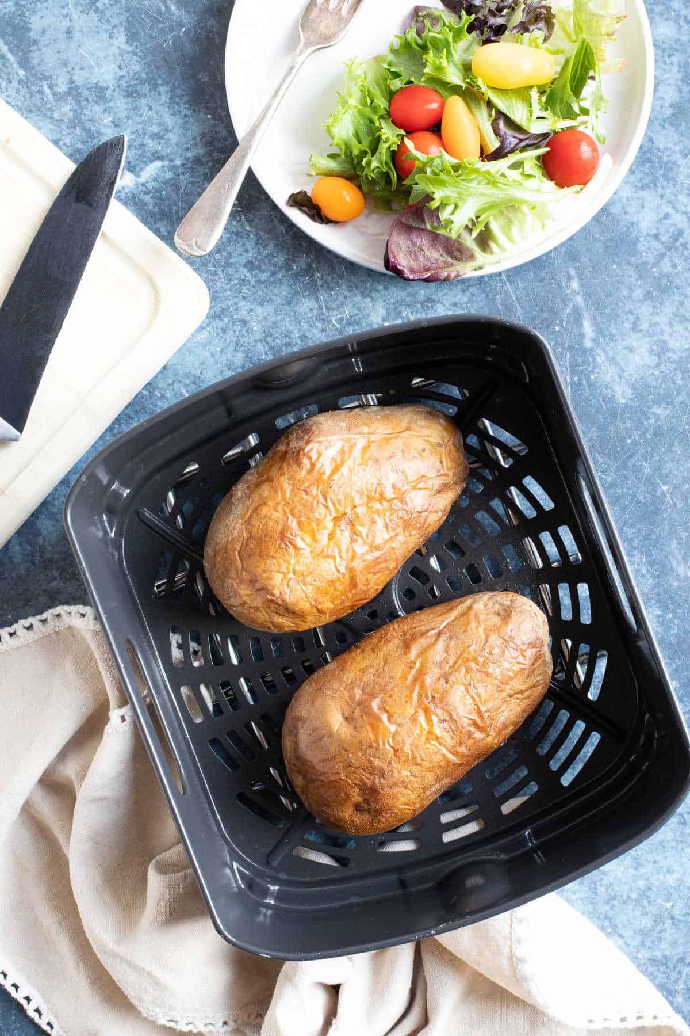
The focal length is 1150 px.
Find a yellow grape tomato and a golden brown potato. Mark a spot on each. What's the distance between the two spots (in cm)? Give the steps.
Yellow grape tomato: pixel (512, 65), depth ≈ 53.3 cm
Golden brown potato: pixel (415, 709), depth ≈ 51.2 cm
Offset across the image ≈ 29.8 cm
Depth offset = 53.3 - 51.2 = 2.1 cm
Total distance = sqrt(offset across the image^2 + depth offset^2) = sqrt(29.8^2 + 2.1^2) = 29.9 cm
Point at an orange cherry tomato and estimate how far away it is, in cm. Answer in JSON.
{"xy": [459, 129], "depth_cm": 54.2}
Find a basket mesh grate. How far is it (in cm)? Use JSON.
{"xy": [444, 568], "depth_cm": 58.2}
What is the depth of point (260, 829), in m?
0.553
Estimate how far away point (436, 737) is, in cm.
51.3
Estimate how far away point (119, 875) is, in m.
0.579
